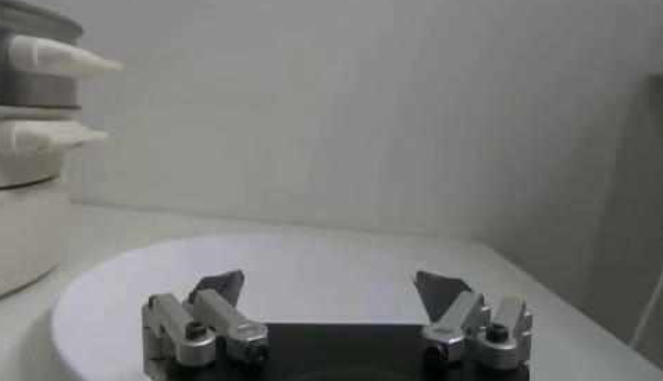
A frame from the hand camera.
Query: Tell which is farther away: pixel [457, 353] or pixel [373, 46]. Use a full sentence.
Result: Of pixel [457, 353] and pixel [373, 46], the camera is farther from pixel [373, 46].
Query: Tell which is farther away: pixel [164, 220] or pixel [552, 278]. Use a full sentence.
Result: Of pixel [164, 220] and pixel [552, 278], the camera is farther from pixel [552, 278].
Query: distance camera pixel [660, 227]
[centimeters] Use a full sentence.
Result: Relative to the camera, pixel [660, 227] sits at a depth of 70.5 centimetres.
